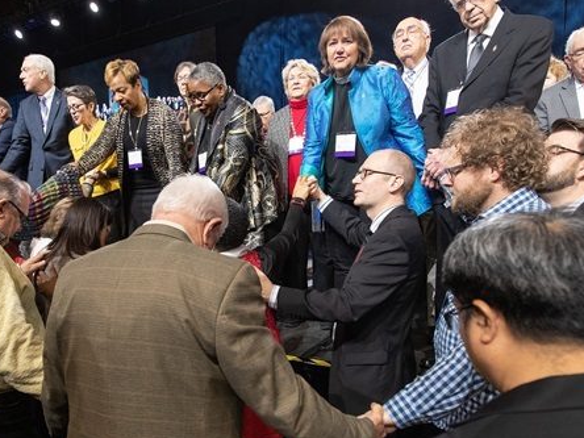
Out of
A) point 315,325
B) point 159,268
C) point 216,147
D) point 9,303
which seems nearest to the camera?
point 159,268

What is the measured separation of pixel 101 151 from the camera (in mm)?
3592

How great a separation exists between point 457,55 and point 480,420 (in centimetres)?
252

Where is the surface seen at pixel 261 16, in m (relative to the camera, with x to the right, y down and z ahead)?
(-0.49, -3.16, 7.83)

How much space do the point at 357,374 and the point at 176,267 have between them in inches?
41.3

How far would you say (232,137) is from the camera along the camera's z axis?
3.12 meters

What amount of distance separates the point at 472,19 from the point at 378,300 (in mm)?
1698

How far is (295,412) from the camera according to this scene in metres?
1.36

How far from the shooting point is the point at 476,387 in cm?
149

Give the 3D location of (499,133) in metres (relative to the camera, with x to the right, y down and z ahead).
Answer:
(0.70, -0.29, 1.74)

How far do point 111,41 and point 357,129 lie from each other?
8656 mm

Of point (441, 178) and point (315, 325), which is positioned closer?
point (441, 178)

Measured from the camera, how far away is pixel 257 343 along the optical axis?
1.34 m

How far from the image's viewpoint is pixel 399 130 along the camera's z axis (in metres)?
2.98

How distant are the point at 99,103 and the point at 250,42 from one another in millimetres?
4119

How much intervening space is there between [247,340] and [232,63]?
299 inches

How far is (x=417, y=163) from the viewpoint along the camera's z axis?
117 inches

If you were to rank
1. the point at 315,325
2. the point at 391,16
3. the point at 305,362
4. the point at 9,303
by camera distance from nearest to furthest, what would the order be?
the point at 9,303 < the point at 305,362 < the point at 315,325 < the point at 391,16

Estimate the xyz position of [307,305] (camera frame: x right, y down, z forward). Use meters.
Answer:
(0.06, 0.36, 2.08)

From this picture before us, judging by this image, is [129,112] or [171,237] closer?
[171,237]

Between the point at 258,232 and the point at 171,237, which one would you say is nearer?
the point at 171,237

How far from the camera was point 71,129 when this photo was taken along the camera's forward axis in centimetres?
446

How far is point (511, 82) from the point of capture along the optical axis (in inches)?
105
